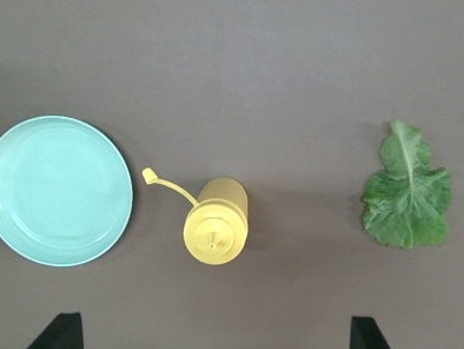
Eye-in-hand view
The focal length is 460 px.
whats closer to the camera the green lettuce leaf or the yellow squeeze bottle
The nearer one is the yellow squeeze bottle.
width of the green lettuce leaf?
Roughly 10.6 centimetres.
